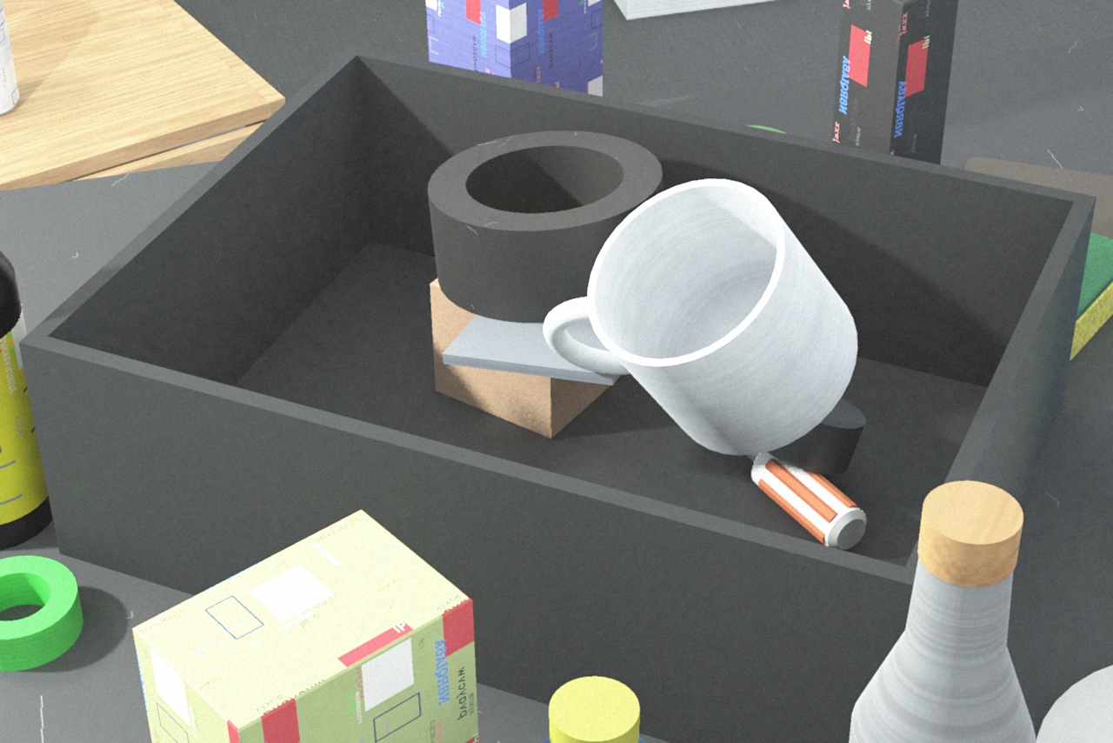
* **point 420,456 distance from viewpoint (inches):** 33.4
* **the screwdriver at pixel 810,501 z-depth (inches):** 38.1
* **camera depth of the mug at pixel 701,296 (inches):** 37.1
